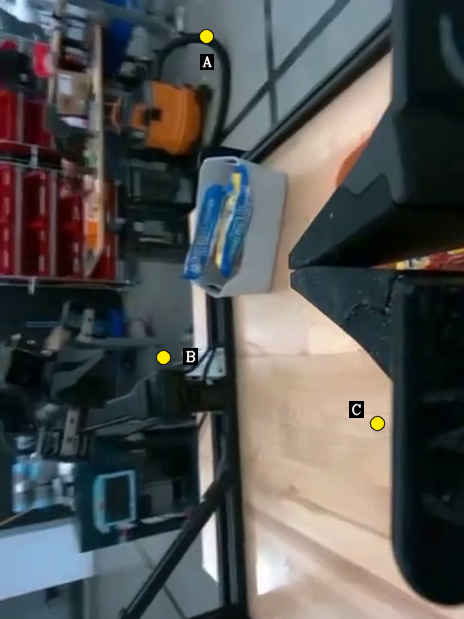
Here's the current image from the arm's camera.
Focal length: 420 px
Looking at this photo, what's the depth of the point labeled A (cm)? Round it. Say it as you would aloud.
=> two hundred seventy-three centimetres
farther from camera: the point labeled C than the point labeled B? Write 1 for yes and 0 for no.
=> 0
